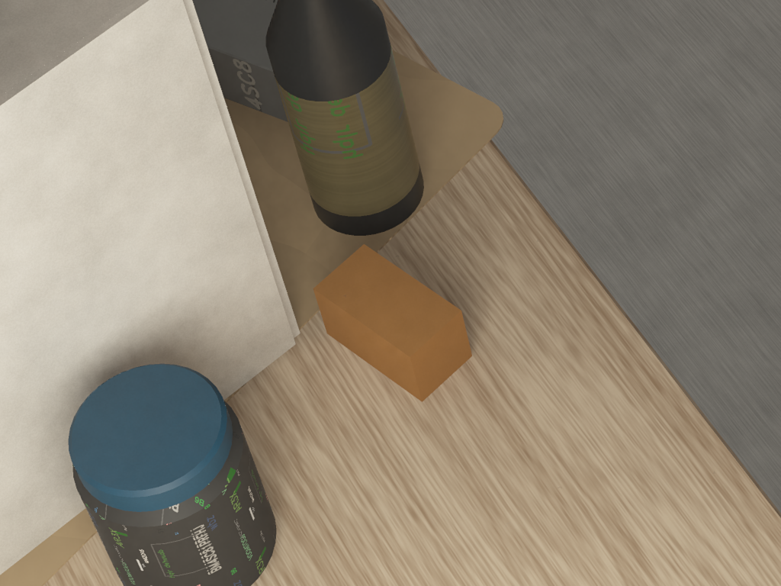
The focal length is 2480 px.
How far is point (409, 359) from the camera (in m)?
1.13
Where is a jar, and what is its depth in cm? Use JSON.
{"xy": [171, 481], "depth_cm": 103.0}
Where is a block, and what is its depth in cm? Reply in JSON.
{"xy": [393, 322], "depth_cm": 114.1}
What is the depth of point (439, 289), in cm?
119.4
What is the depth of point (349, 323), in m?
1.16
